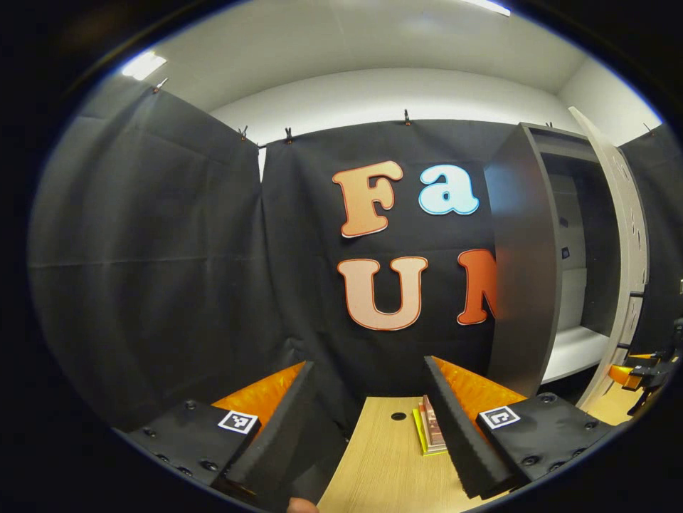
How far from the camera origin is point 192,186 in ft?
1.840

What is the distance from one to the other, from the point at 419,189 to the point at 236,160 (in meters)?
0.735

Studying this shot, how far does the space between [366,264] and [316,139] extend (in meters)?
0.690

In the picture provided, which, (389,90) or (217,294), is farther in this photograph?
(389,90)

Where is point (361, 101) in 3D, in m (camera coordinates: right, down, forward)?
(0.085, -1.011, 1.021)

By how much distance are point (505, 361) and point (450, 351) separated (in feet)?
0.914

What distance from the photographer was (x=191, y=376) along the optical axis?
0.424 meters

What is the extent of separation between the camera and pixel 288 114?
1189 mm

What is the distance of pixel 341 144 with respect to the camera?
0.901 meters

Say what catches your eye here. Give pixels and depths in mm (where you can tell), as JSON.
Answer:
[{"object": "wooden table", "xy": [380, 463]}, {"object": "white shelf", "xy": [573, 353]}, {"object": "grey cabinet", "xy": [524, 271], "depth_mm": 394}]

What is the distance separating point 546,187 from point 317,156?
0.885 meters

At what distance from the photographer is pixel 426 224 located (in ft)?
2.554

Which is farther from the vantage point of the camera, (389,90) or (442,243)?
(389,90)

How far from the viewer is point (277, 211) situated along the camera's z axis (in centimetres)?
91.4

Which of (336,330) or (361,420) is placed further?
(336,330)

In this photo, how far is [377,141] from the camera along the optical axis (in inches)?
34.17

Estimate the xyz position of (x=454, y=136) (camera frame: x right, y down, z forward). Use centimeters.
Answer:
(47.3, -60.1, 77.3)

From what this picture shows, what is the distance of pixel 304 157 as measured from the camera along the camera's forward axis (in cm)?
93.0
